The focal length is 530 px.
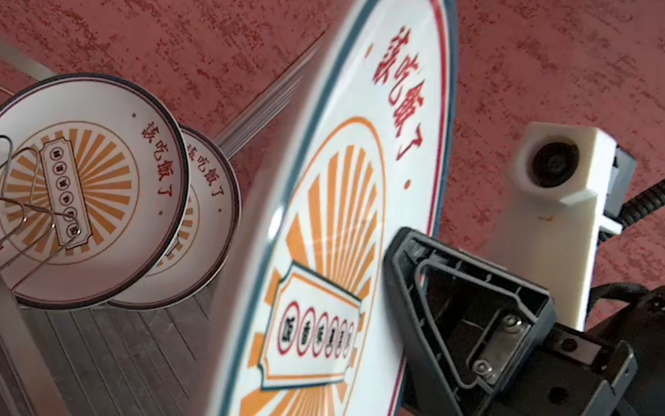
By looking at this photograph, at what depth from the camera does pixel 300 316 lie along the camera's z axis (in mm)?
129

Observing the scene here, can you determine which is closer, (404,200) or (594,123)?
(404,200)

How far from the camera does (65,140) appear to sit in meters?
0.389

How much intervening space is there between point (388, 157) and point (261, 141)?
0.819 m

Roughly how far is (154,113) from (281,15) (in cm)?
50.0

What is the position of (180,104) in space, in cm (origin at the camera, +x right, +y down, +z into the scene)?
(-24.5, -15.4, 83.5)

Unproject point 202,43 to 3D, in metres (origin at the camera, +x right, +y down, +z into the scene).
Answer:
(-0.192, -0.223, 0.773)

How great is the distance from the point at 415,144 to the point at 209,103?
746 mm

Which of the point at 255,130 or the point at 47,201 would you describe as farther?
the point at 255,130

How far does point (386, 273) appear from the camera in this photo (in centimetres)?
20.1

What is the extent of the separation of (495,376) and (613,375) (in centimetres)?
4.2

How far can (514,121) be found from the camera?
880 millimetres

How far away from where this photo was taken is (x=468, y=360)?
0.748 ft

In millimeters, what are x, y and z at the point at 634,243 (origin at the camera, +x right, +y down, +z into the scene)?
(367, 47, 804)

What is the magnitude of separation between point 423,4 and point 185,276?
1.240 feet

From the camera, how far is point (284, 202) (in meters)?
0.071

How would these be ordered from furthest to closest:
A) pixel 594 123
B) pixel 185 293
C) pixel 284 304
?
pixel 594 123, pixel 185 293, pixel 284 304

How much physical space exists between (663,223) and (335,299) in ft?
2.498

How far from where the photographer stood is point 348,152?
13.6 centimetres

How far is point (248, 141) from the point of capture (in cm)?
97.3

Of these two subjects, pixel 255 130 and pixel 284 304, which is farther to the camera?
pixel 255 130

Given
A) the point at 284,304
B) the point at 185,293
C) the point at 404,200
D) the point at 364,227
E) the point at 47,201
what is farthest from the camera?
the point at 185,293

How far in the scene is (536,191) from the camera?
27.2 cm
